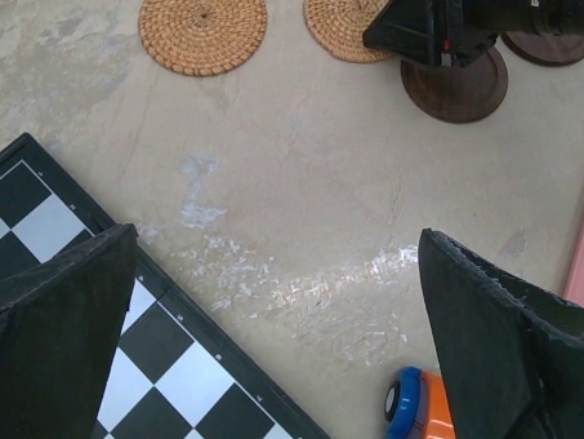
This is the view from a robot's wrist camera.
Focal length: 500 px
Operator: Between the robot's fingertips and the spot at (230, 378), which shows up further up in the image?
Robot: The robot's fingertips
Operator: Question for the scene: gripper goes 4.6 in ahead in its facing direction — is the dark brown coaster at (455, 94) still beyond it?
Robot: Yes
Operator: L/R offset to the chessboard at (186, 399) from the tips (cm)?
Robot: 6 cm to the left
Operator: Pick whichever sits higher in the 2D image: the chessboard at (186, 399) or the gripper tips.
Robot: The gripper tips
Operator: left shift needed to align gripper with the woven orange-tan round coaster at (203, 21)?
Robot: Yes
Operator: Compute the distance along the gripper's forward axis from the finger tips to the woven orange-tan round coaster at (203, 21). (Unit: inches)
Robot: 11 in
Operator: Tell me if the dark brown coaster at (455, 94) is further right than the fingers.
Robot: Yes
